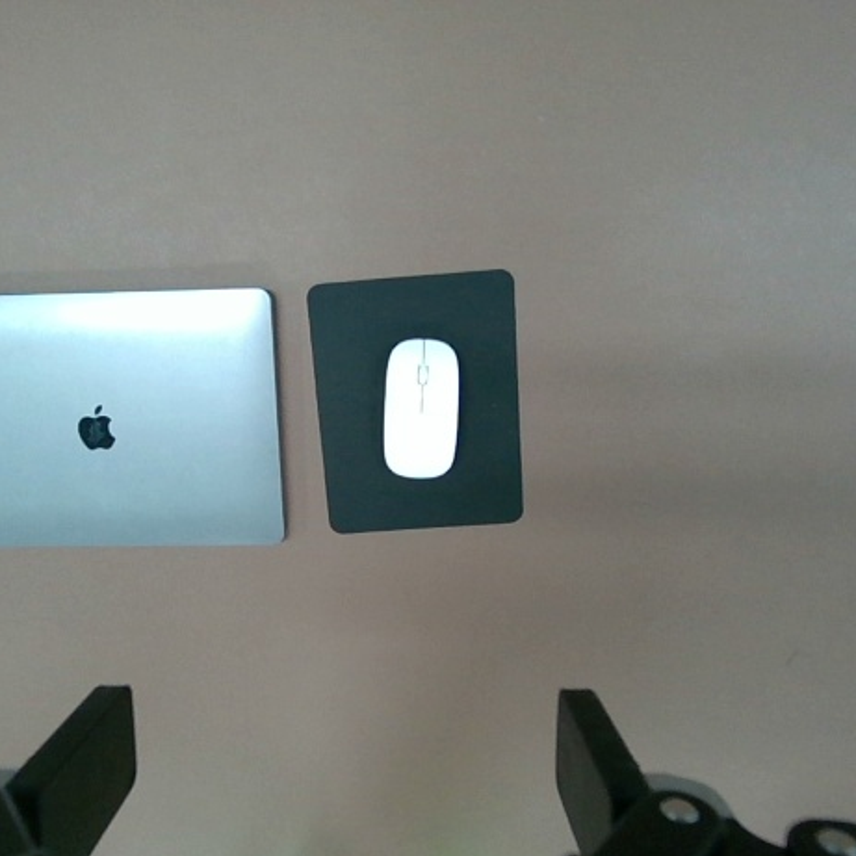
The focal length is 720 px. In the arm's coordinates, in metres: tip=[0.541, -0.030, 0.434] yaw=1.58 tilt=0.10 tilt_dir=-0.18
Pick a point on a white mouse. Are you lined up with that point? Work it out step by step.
White mouse: pixel (424, 366)
Where the gripper would land: (387, 432)
Offset right in the picture ≈ 0.029 m
Offset up in the picture ≈ 0.052 m
Picture right, in the arm's axes = (cos(yaw), sin(yaw)) = (cos(1.58), sin(1.58)) = (-0.009, 1.000)
Picture up, in the arm's axes = (-sin(yaw), cos(yaw)) = (-1.000, -0.009)
Move = offset right × picture right + offset up × picture up = 0.029 × (-0.009, 1.000) + 0.052 × (-1.000, -0.009) = (-0.052, 0.029) m
Target = tip + move = (0.541, -0.030) + (-0.052, 0.029) = (0.489, -0.001) m
Distance to move = √((-0.052)² + 0.029²) = 0.060 m
Lined up (within 0.02 m)? 0.060 ≥ 0.02, so no
